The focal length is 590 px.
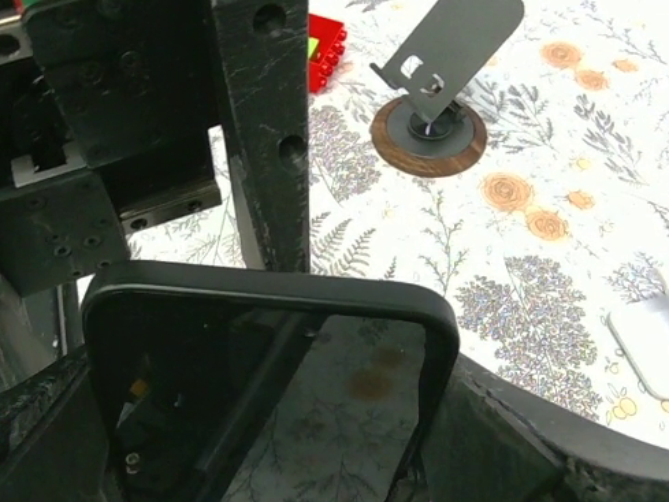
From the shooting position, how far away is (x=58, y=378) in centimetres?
10.5

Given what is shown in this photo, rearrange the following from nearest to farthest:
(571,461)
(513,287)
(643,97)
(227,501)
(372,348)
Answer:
(571,461)
(372,348)
(227,501)
(513,287)
(643,97)

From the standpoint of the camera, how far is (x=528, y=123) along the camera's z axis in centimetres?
52.4

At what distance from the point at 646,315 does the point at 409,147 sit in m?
0.21

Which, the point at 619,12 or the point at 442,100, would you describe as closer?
the point at 442,100

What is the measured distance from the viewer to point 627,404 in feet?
1.26

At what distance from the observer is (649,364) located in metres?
0.39

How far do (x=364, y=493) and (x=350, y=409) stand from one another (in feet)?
0.09

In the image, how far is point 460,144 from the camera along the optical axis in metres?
0.50

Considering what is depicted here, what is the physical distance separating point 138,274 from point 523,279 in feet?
1.22

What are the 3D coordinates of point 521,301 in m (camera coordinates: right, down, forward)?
(0.127, 0.035, 0.423)

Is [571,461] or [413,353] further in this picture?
[413,353]

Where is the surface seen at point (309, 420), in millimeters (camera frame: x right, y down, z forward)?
(-5, 35, 119)

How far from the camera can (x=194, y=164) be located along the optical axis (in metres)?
0.19

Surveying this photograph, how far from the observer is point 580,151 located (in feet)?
1.66

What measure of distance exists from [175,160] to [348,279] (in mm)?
103

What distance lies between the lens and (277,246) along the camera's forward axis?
5.98 inches

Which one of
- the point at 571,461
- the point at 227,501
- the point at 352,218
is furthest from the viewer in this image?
the point at 352,218

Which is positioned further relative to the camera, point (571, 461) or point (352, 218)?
point (352, 218)

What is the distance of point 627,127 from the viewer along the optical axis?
524 mm

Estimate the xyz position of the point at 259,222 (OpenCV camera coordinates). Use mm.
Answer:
(-19, -7, 148)

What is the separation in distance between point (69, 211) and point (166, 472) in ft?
0.27
